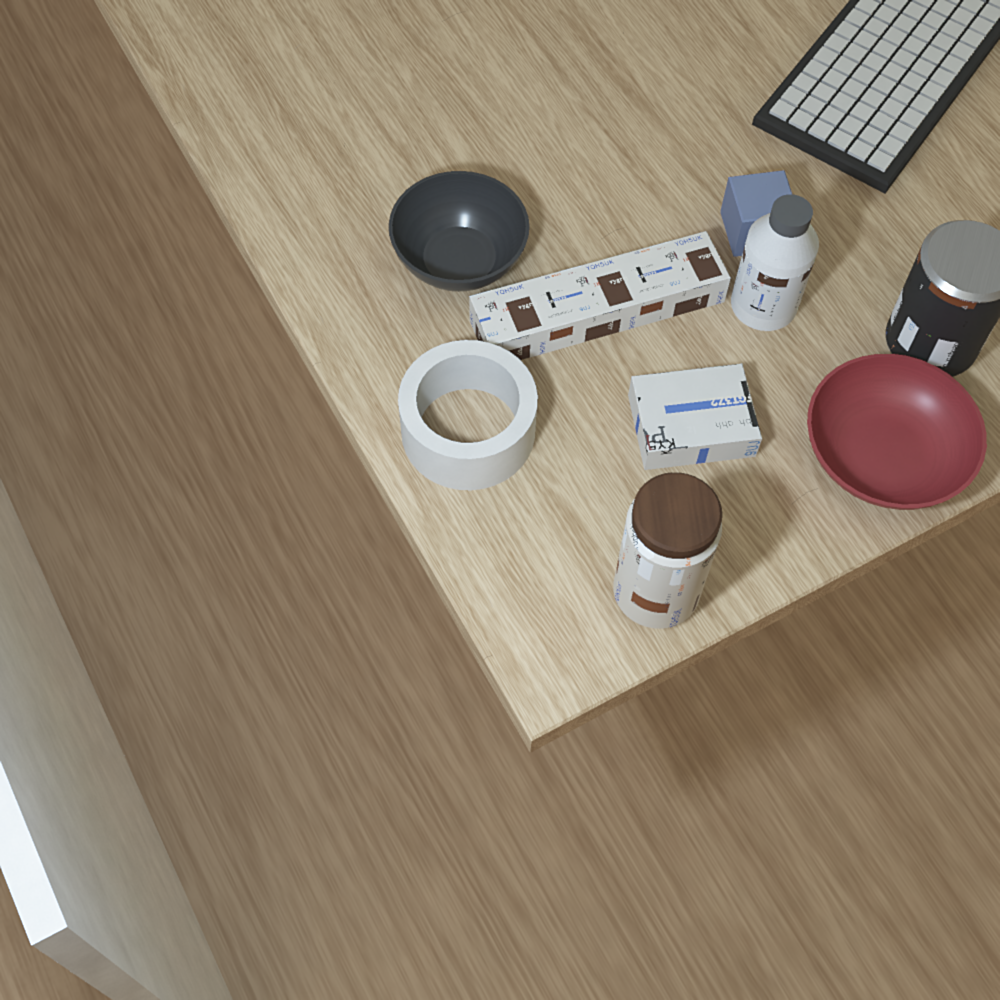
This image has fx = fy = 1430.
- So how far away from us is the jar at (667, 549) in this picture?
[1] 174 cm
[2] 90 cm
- 2
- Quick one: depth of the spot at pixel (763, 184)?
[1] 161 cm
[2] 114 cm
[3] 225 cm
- 2
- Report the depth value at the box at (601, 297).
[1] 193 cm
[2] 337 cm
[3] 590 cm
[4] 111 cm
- 4
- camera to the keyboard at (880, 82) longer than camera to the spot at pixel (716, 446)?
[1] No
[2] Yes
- 2
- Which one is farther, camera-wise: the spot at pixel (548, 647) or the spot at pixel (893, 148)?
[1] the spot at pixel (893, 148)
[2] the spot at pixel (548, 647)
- 1
